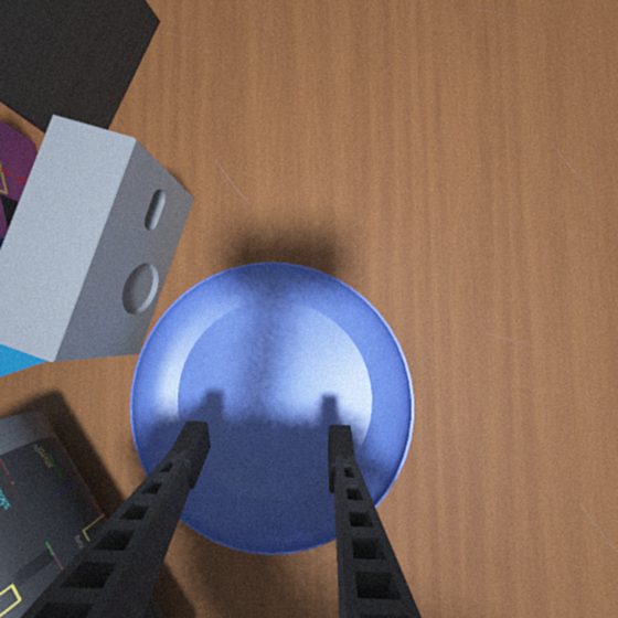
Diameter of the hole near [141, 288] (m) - 0.028 m
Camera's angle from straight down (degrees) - 6 degrees
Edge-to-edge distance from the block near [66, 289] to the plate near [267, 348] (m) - 0.009 m
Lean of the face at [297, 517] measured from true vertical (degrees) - 66 degrees
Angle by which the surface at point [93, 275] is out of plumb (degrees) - 0 degrees
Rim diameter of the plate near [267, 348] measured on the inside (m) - 0.141 m
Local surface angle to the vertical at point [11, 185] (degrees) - 0 degrees
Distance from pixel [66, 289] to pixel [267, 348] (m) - 0.093 m
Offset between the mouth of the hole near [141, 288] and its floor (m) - 0.003 m
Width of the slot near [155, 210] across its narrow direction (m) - 0.010 m
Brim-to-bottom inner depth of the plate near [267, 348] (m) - 0.013 m
